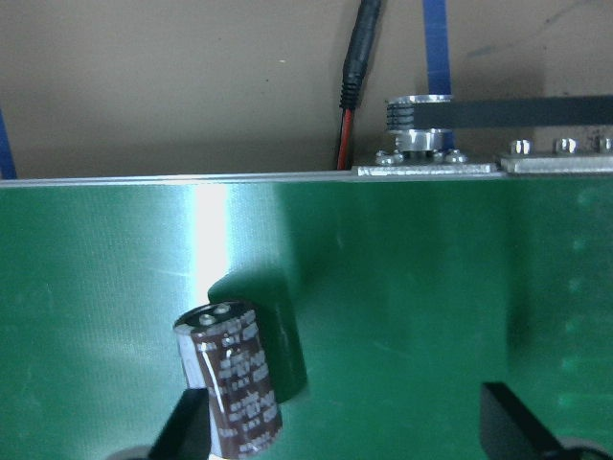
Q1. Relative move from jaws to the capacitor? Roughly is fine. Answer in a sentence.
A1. In the tool frame, the capacitor is offset from the fingertips by 4 cm to the left, 2 cm up and 0 cm back.

